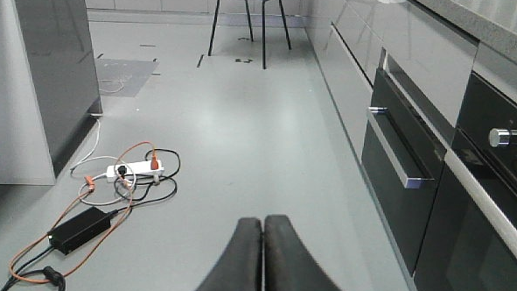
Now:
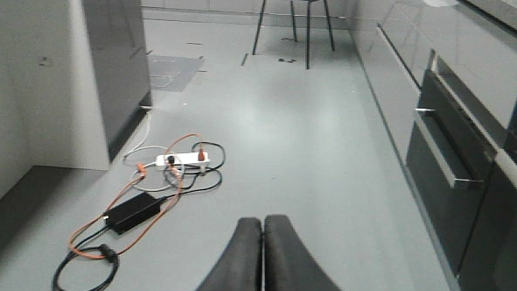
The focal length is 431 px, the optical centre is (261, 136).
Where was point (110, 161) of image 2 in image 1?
[56, 175]
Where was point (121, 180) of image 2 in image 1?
[67, 195]
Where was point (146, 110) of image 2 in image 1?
[96, 118]
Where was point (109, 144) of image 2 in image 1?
[55, 156]
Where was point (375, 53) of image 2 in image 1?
[330, 51]
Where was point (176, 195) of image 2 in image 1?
[127, 208]
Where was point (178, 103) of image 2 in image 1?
[130, 109]
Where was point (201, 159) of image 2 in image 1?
[155, 168]
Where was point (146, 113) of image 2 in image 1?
[96, 121]
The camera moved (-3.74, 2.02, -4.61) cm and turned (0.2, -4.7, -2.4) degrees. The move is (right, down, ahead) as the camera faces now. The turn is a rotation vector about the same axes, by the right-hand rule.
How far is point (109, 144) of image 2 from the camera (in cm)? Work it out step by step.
Match in image 1: (55, 156)
Lens distortion: small
Without the rotation = (55, 156) rotated by (-0.2, 4.7, 2.4) degrees = (96, 149)
Shift in x = 96 - 109 = -13 px
Pixels from centre = 96 - 261 = -165 px
Depth = (focal length * move right - pixels from centre * move ahead) / shift = (431 * (-3.74) - (-165) * (-4.61)) / (-13) = (-1611.94 - 760.65) / (-13) = -2372.59 / (-13) = 182.5 cm
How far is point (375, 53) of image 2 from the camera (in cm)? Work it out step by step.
Match in image 1: (330, 51)
Lens distortion: small
Without the rotation = (330, 51) rotated by (-0.2, 4.7, 2.4) degrees = (370, 55)
Shift in x = 370 - 375 = -5 px, too small to triangulate
Depth by eye ≈ 244.2 cm
